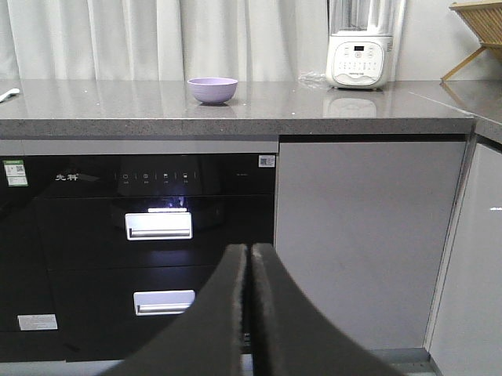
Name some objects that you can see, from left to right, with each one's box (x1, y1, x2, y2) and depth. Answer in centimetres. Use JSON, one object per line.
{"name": "white curtain", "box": [0, 0, 328, 81], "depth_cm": 146.2}
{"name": "black built-in oven", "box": [2, 154, 275, 360], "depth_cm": 101.8}
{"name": "purple bowl", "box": [187, 78, 238, 104], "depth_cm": 99.3}
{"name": "clear plastic wrap", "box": [298, 71, 332, 89], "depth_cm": 150.9}
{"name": "white blender", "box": [326, 0, 395, 89], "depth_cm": 121.2}

